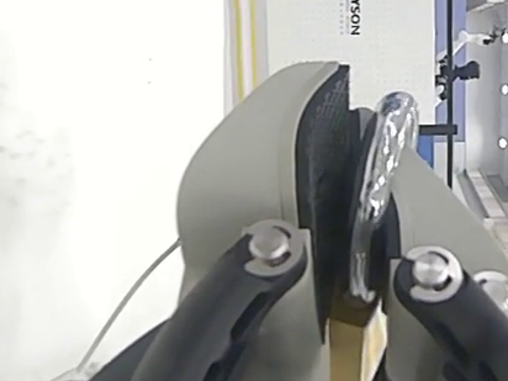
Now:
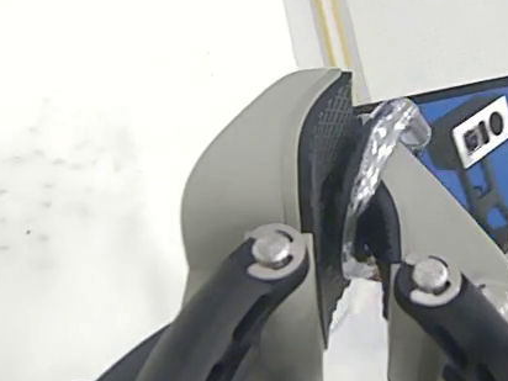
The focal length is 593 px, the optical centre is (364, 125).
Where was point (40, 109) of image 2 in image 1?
out of view
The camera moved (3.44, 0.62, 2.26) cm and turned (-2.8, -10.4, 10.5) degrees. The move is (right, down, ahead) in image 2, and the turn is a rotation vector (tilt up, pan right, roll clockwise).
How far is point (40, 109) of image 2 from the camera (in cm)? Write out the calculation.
Same point in image 1: out of view, so can't triangulate
Estimated depth ≈ 30.5 cm
